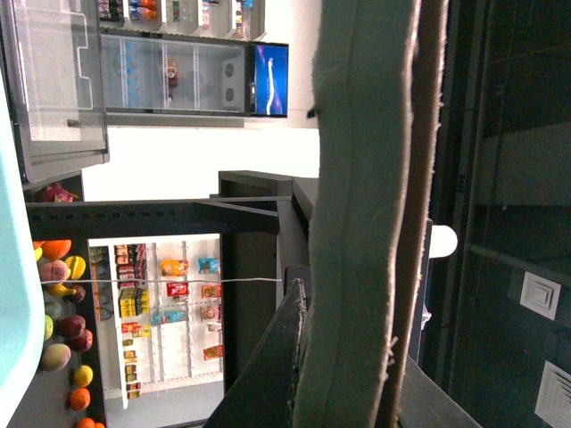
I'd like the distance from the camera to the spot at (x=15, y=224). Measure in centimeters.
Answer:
19.1 centimeters
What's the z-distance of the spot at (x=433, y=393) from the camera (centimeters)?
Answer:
6.4 centimeters
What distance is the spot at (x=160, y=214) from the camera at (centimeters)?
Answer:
65.4 centimeters
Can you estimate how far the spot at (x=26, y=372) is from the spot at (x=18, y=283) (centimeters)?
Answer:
4.8 centimeters
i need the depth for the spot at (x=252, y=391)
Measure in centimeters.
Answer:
6.3 centimeters
